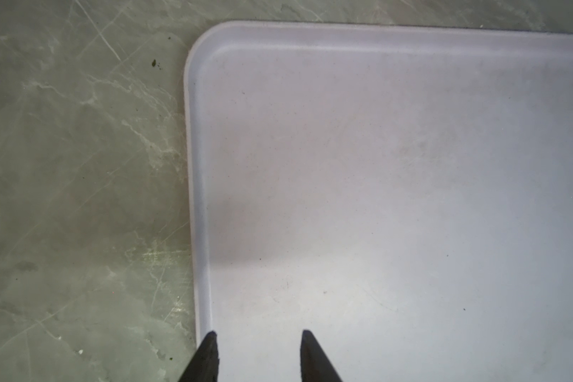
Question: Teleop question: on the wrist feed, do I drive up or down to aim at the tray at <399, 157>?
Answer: Up.

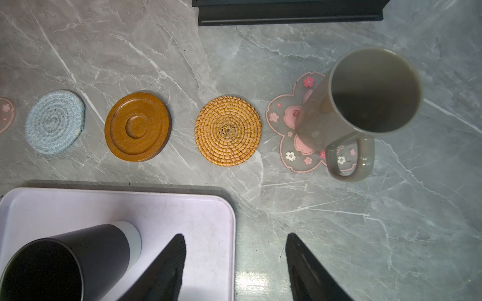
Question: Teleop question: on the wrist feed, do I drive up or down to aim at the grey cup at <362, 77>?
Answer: Up.

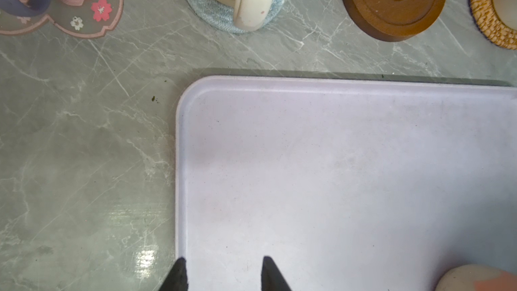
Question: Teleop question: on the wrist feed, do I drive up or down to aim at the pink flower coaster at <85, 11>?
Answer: Up.

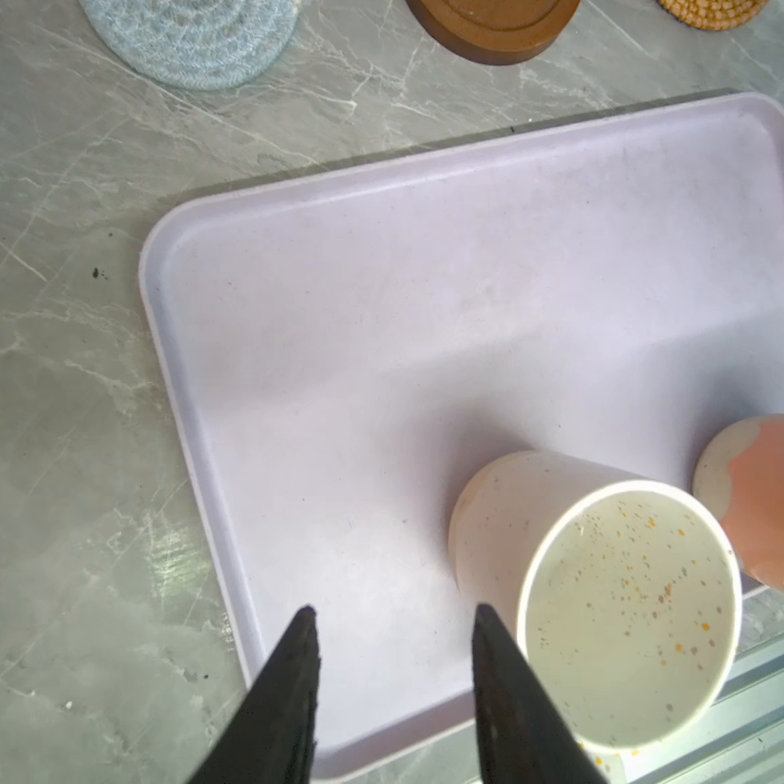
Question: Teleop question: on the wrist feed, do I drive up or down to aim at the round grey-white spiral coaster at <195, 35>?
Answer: Up.

